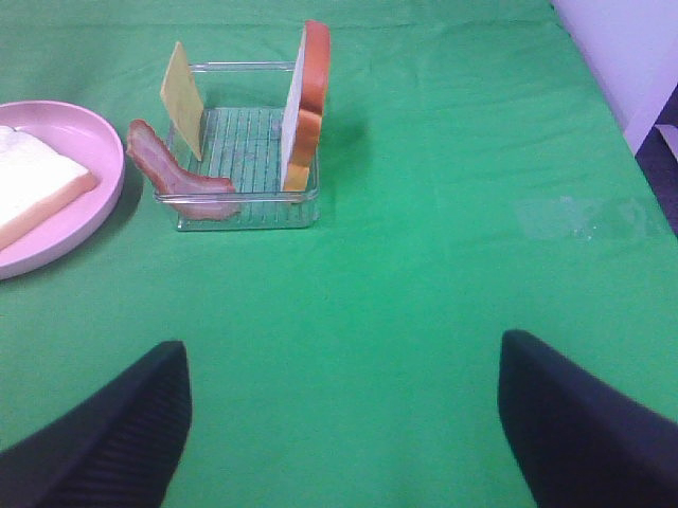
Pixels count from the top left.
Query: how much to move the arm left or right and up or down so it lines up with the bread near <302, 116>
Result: Left: 2.2 centimeters, up: 1.1 centimeters
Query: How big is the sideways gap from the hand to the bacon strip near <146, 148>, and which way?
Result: Left: 14.5 centimeters
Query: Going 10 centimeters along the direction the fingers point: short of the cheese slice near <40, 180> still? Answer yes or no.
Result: Yes
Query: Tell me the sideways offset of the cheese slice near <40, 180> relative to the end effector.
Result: Left: 25.1 centimeters
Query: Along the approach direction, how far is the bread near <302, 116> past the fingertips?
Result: ~31.7 centimeters
